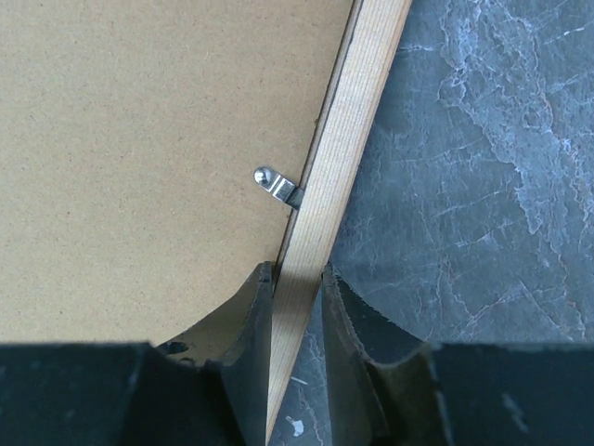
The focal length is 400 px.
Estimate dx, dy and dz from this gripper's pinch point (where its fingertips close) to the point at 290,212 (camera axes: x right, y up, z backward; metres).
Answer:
(-0.003, 0.022, -0.001)

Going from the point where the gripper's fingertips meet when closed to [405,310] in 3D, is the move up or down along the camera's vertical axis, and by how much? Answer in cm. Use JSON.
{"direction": "down", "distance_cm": 1.9}

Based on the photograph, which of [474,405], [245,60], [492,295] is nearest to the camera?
[474,405]

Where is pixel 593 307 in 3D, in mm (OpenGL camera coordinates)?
(123, -35, -163)

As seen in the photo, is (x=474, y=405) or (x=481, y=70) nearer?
(x=474, y=405)

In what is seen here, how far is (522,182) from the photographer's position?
0.508ft

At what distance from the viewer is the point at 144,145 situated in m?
0.15

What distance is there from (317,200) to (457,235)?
0.200ft

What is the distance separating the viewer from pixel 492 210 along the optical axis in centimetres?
15.7

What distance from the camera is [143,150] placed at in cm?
14.6

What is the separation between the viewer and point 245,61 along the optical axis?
0.14 meters

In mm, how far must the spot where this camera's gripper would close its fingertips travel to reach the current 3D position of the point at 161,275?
53

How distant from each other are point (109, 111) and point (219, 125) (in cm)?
3.9

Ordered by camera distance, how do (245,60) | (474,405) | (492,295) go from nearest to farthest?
(474,405) < (245,60) < (492,295)

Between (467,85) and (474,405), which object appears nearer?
(474,405)

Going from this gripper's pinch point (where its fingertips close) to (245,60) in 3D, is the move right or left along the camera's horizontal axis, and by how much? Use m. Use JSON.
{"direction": "left", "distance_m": 0.019}

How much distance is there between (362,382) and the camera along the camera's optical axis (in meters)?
0.03

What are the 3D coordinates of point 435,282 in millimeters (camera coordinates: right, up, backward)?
(57, -25, -163)

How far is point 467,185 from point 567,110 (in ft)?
0.15

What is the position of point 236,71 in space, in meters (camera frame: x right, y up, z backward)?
(-0.021, 0.053, -0.141)

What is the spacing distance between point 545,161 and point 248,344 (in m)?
0.14

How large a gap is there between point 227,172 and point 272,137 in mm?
21

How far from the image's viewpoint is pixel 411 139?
0.15m

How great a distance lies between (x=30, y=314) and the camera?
159 millimetres

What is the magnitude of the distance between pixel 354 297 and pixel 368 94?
0.227ft

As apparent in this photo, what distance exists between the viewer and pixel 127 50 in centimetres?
14.0

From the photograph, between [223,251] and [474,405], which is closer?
[474,405]
